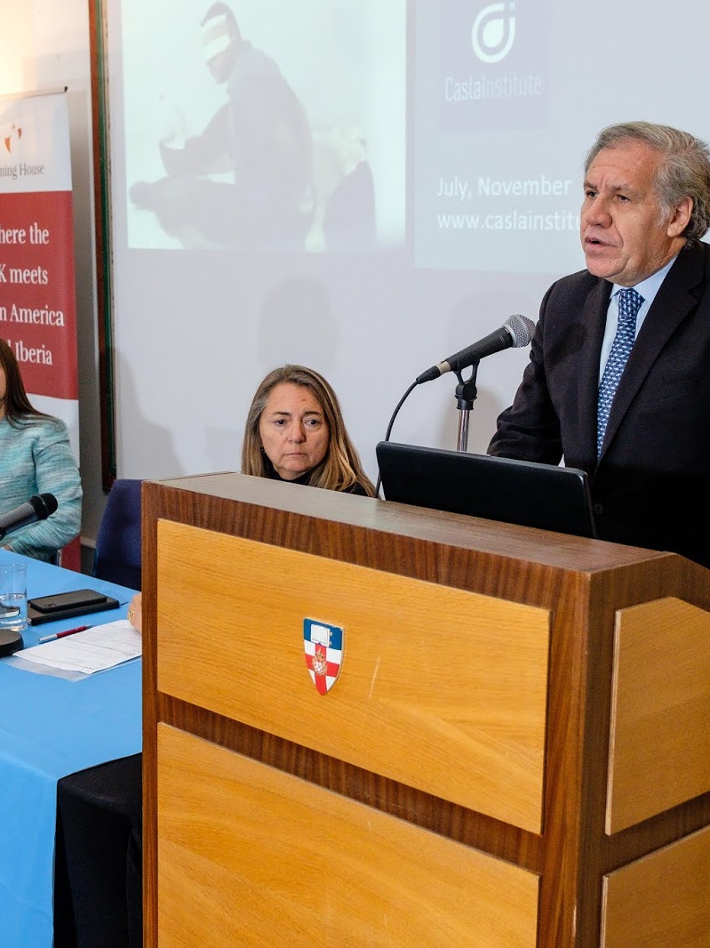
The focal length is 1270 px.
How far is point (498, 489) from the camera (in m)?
1.386
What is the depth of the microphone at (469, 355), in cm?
258.6
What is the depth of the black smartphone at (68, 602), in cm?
277.7
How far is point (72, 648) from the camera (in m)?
2.473
